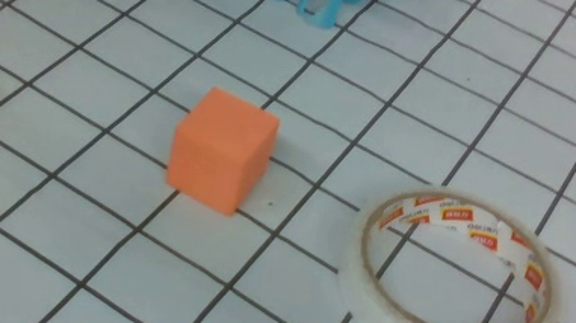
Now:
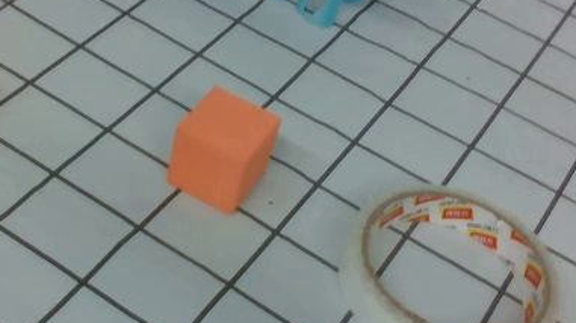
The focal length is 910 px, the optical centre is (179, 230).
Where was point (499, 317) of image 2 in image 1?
[500, 319]
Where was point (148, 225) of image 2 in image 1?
[147, 227]
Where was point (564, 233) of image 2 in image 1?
[565, 234]
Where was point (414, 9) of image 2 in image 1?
[414, 10]
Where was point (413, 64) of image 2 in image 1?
[413, 64]
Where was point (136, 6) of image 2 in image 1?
[135, 7]
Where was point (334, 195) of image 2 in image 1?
[334, 196]
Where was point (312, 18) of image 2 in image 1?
[311, 19]
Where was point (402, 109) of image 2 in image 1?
[402, 110]
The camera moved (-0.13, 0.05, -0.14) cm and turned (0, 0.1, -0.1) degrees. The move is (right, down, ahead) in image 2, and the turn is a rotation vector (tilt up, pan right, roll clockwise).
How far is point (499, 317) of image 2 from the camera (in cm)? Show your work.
Match in image 1: (500, 319)
Lens distortion: small
Corrected for the turn = (500, 319) rotated by (0, -0.1, 0.1) degrees = (498, 320)
Disparity in y = 320 − 317 = 3 px, too small to triangulate
Estimated depth ≈ 41.2 cm
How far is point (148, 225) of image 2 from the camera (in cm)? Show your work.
Match in image 1: (147, 227)
Lens distortion: small
Corrected for the turn = (147, 227) rotated by (0, -0.1, 0.1) degrees = (145, 227)
Disparity in x = 145 − 148 = -3 px, too small to triangulate
Estimated depth ≈ 41.2 cm
